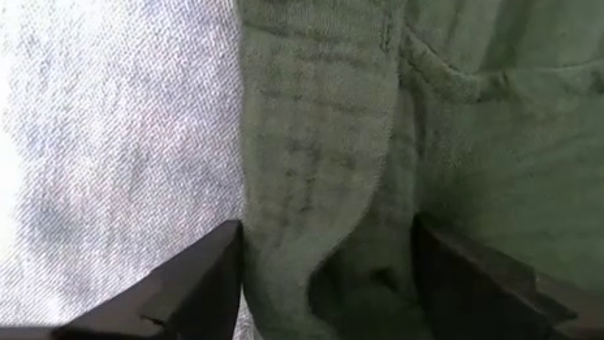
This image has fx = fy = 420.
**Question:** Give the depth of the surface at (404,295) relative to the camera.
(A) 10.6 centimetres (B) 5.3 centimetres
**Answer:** (A) 10.6 centimetres

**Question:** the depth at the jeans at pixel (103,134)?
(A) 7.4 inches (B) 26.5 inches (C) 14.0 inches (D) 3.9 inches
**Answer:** (D) 3.9 inches

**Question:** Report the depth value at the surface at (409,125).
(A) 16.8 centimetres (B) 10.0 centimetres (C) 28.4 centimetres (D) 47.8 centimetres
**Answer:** (B) 10.0 centimetres

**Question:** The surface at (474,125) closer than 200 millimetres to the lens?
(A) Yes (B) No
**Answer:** (A) Yes

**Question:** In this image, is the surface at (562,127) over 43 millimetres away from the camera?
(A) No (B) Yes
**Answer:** (B) Yes

